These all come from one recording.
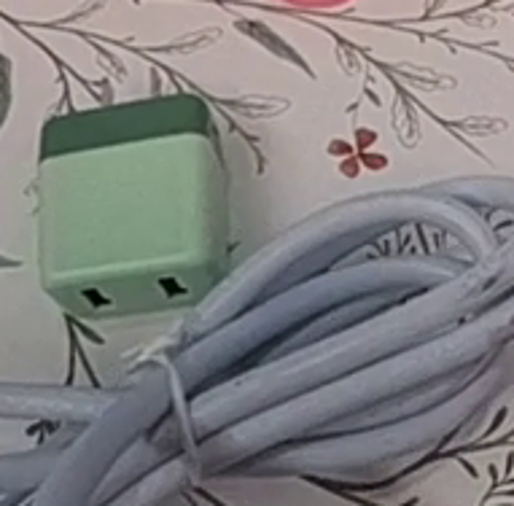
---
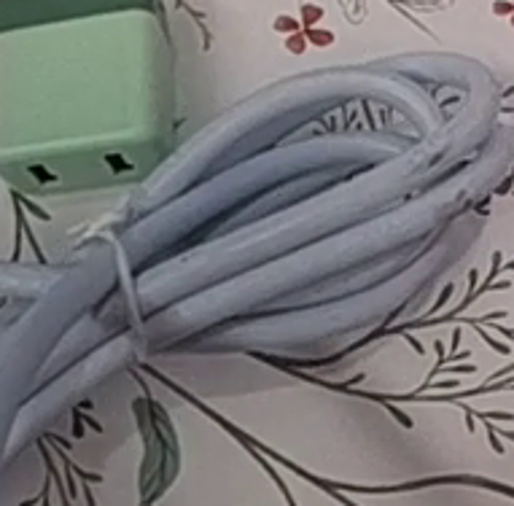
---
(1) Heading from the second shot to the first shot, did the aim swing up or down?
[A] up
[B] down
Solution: A
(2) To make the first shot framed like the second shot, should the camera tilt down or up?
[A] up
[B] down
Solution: B
